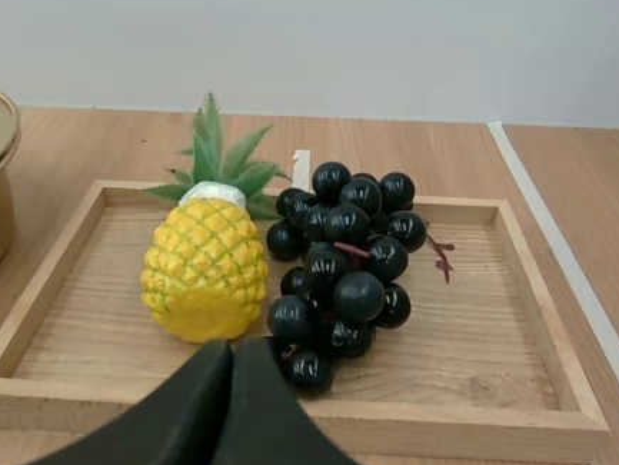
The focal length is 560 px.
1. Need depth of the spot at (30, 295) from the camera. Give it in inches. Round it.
11 in.
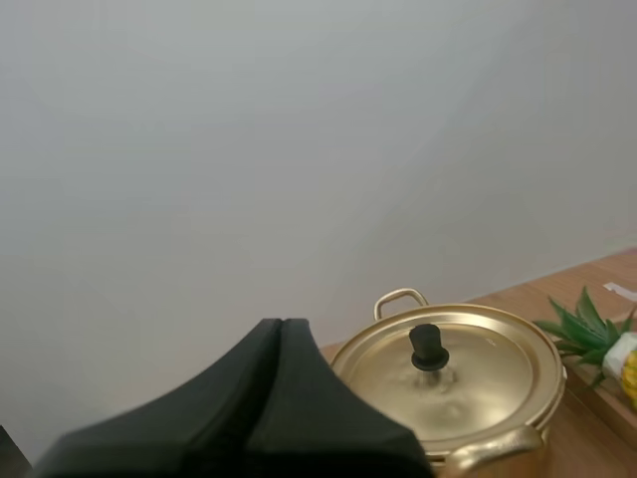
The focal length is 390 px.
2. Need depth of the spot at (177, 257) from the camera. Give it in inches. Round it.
19 in.
